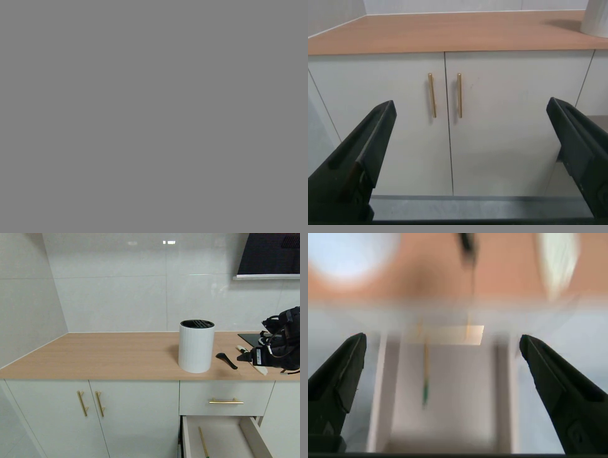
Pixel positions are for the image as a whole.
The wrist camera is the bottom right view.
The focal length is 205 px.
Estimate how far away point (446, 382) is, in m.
0.649
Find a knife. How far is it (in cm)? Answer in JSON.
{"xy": [558, 258], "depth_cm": 27.3}
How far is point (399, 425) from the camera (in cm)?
62.4
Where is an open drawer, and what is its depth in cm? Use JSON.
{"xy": [445, 389], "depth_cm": 64.5}
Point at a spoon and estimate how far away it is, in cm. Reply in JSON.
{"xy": [466, 245], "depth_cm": 29.6}
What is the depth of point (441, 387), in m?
0.648
